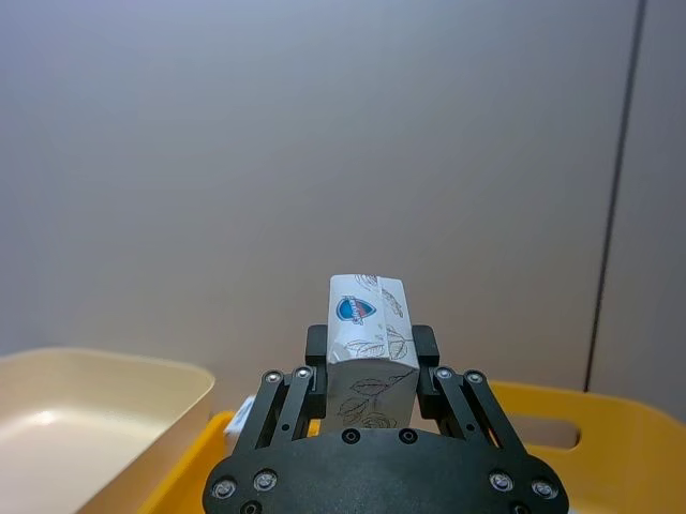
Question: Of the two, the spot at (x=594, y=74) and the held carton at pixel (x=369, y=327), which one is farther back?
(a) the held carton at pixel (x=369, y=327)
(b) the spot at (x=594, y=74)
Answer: b

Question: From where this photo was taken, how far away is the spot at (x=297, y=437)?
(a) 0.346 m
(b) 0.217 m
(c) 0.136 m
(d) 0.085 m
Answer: c

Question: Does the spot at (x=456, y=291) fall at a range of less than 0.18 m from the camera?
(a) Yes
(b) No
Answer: b

